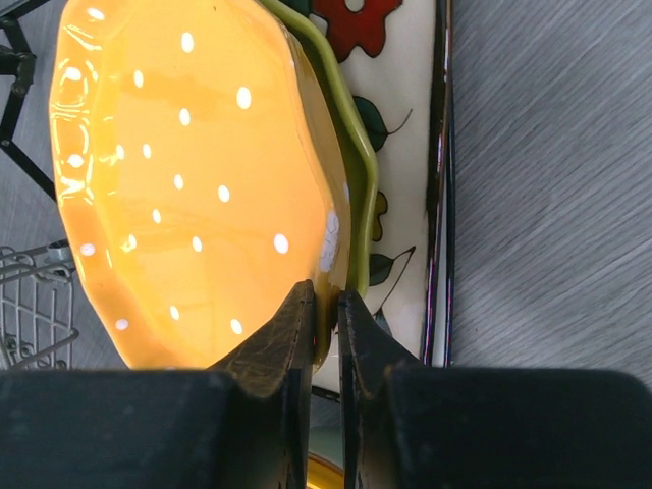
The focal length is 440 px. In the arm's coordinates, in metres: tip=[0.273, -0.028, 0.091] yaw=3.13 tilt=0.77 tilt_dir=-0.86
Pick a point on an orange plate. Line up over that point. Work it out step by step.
Orange plate: at (199, 168)
Going straight down, the gripper lands at: (389, 255)
Gap right in the picture ≈ -0.057 m
Gap up in the picture ≈ 0.038 m
Picture right, in the arm's axes = (cos(yaw), sin(yaw)) = (cos(3.13), sin(3.13)) = (-1.000, 0.012)
Picture up, in the arm's axes = (-sin(yaw), cos(yaw)) = (-0.012, -1.000)
Move = gap right · picture right + gap up · picture up = -0.057 · (-1.000, 0.012) + 0.038 · (-0.012, -1.000) = (0.057, -0.039) m
New position = tip + move = (0.273, -0.028) + (0.057, -0.039) = (0.330, -0.067) m
Length of the move = √(0.057² + (-0.039)²) = 0.069 m
Lined up before moving (within 0.02 m)? 0.069 ≥ 0.02, so no
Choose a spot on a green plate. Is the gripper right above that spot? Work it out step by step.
Green plate: at (359, 155)
Going straight down, the gripper lands at: (389, 255)
Gap right in the picture ≈ -0.009 m
Gap up in the picture ≈ 0.043 m
Picture right, in the arm's axes = (cos(yaw), sin(yaw)) = (cos(3.13), sin(3.13)) = (-1.000, 0.012)
Picture up, in the arm's axes = (-sin(yaw), cos(yaw)) = (-0.012, -1.000)
Move = gap right · picture right + gap up · picture up = -0.009 · (-1.000, 0.012) + 0.043 · (-0.012, -1.000) = (0.008, -0.043) m
New position = tip + move = (0.273, -0.028) + (0.008, -0.043) = (0.281, -0.071) m
Length of the move = √(0.008² + (-0.043)²) = 0.044 m
Lined up (within 0.02 m)? 0.044 ≥ 0.02, so no
